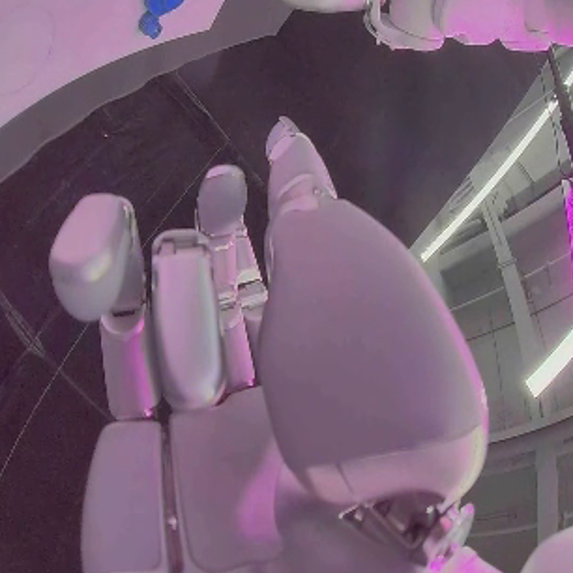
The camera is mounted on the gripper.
How far away from the viewer does the spot at pixel [508, 397] sit? Approx. 185.9 cm
i need the depth for the spot at pixel [426, 150] Approx. 106.7 cm
Distance from camera to the spot at pixel [154, 14]: does it exceed 9 cm? True or false? True
